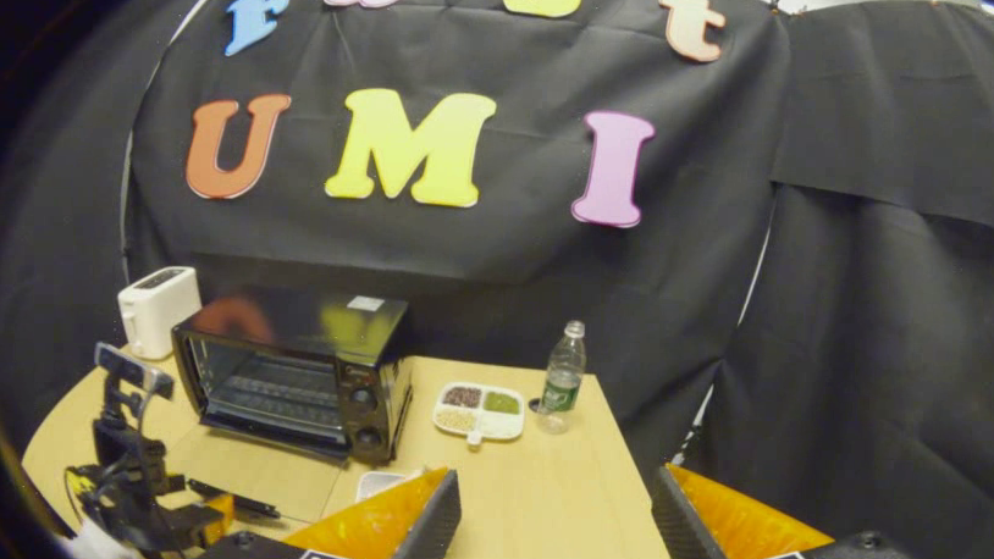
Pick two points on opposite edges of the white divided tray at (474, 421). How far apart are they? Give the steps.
Actual size ~ 16.3 cm
Edges: (433, 406), (523, 424)
Size in the image = sqrt((523 - 433)**2 + (424 - 406)**2) = 92 px
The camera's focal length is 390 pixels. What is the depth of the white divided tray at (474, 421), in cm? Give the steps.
Depth = focal length * actual size / size in the image = 390 * 16.3 / 92 = 69.1 cm
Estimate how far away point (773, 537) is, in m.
0.081
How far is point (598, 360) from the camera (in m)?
0.961
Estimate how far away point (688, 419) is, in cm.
106.8
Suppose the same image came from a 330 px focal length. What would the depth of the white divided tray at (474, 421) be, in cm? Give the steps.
Depth = focal length * actual size / size in the image = 330 * 16.3 / 92 = 58.5 cm
